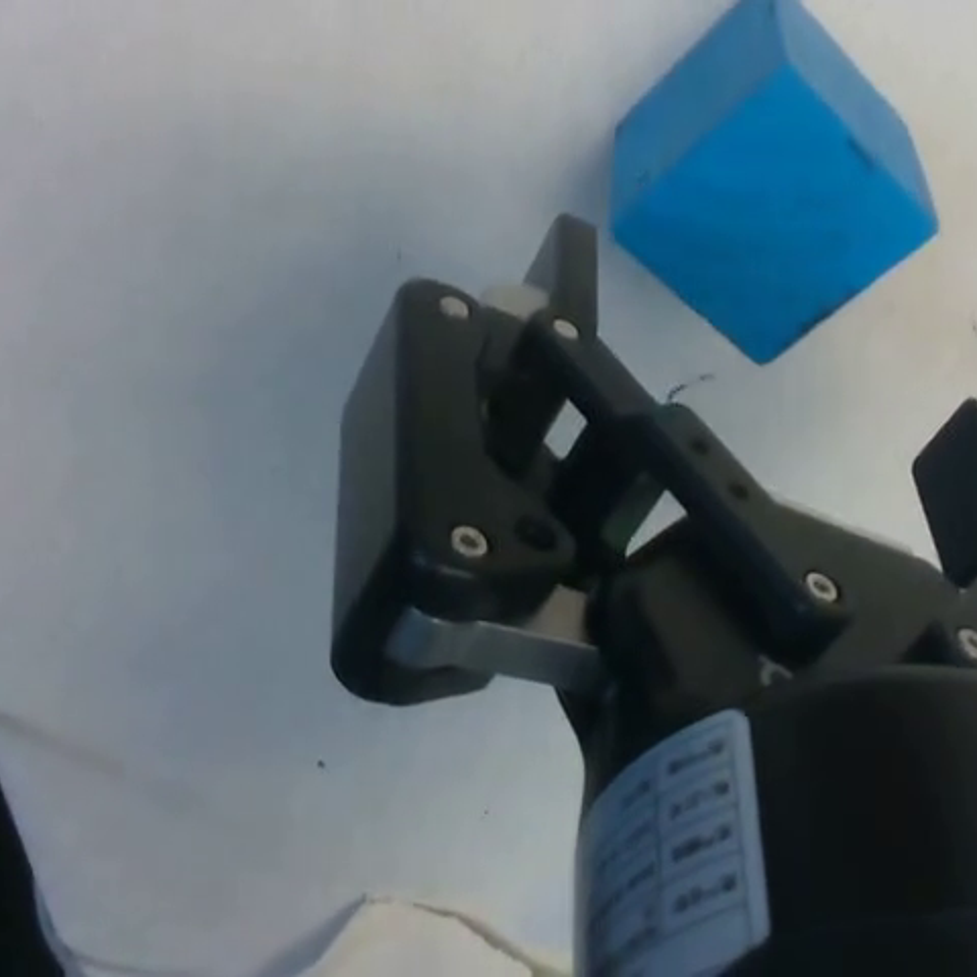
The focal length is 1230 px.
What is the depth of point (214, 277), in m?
0.322
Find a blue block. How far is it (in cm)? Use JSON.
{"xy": [770, 194], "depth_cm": 24.7}
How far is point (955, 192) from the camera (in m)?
0.301
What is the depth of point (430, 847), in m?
0.490
